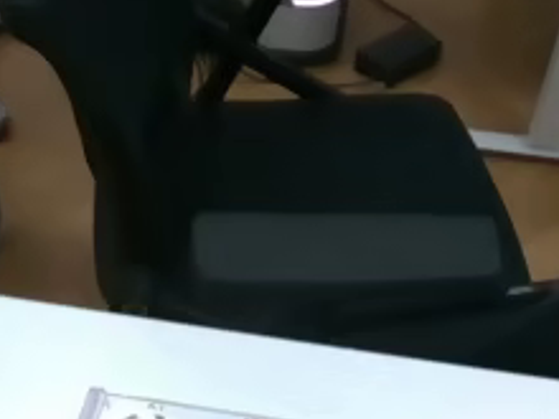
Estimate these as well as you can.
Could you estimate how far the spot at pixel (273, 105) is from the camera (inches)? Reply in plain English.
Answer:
I'd say 42.7 inches.
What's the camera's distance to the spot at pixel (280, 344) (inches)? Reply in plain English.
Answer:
16.8 inches, roughly.
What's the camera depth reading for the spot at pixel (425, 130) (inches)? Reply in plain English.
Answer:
Looks like 41.7 inches.
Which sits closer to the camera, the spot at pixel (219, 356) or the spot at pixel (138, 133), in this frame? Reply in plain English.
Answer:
The closer one is the spot at pixel (219, 356).
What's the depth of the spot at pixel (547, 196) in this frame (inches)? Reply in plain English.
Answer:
Roughly 65.0 inches.
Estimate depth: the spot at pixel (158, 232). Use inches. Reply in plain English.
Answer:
It's about 24.5 inches away.
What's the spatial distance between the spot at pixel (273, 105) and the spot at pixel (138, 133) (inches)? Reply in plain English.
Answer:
Around 19.3 inches, point to point.
